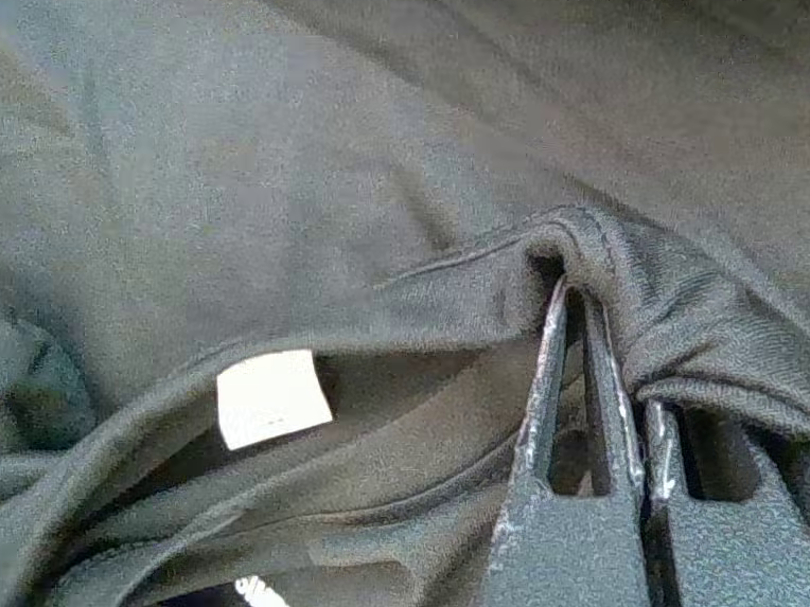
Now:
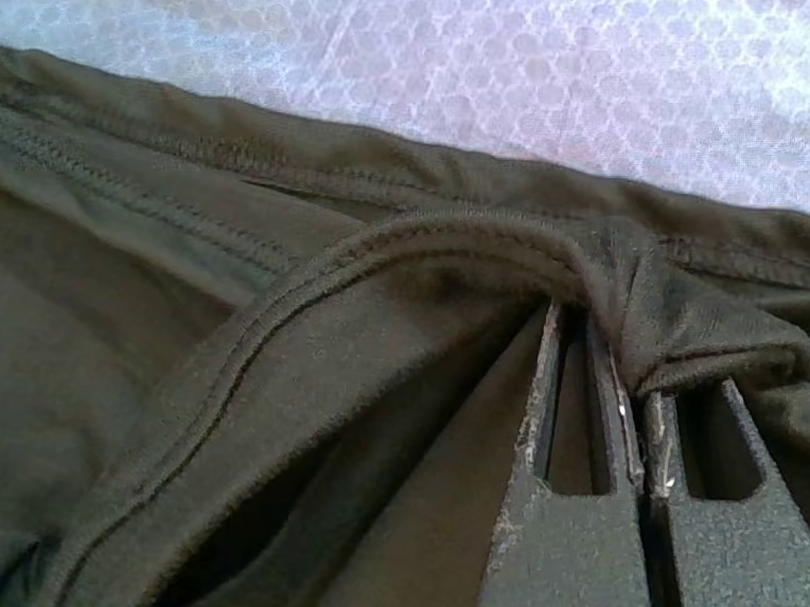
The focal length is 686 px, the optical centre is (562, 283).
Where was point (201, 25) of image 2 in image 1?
out of view
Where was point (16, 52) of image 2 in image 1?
out of view
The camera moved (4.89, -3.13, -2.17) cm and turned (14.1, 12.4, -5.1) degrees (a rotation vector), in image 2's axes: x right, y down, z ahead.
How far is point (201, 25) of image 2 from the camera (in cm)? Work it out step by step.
Same point in image 1: out of view, so can't triangulate
Estimated depth: about 18.5 cm
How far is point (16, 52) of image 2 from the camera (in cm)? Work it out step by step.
Same point in image 1: out of view, so can't triangulate
Estimated depth: about 17.7 cm
